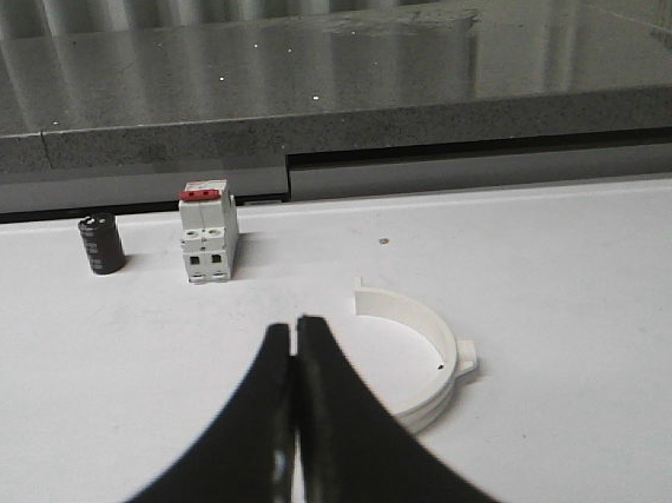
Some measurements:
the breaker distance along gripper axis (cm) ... 33.6
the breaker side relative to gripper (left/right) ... left
